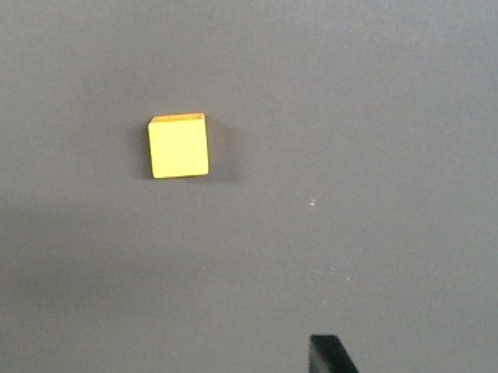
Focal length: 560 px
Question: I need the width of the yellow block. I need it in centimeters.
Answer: about 4.9 centimetres

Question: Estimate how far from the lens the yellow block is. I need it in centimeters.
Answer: about 49.6 centimetres

